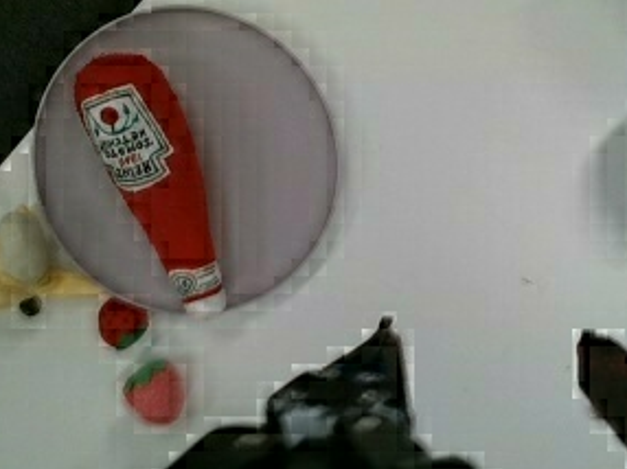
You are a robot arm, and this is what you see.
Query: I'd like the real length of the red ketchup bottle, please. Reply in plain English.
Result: Tip to tip, the red ketchup bottle measures about 7.9 inches.
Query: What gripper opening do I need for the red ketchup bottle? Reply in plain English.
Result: The estimated width of the red ketchup bottle is 2.3 inches.
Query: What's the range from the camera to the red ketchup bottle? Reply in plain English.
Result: The range from the camera to the red ketchup bottle is 18.6 inches.
